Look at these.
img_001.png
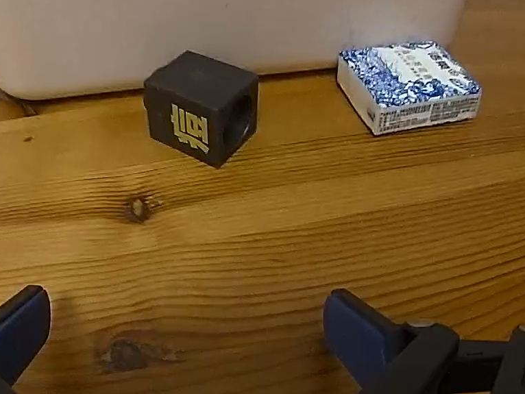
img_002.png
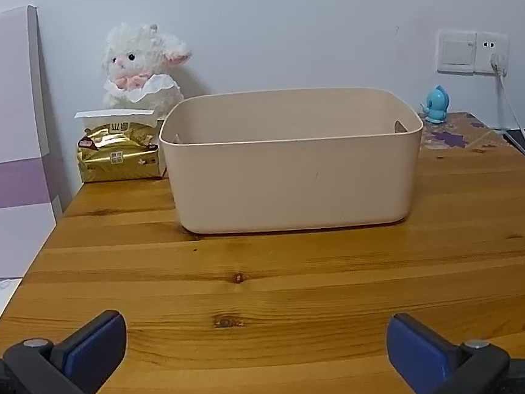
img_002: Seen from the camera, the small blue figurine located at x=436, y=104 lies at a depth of 81.8 cm.
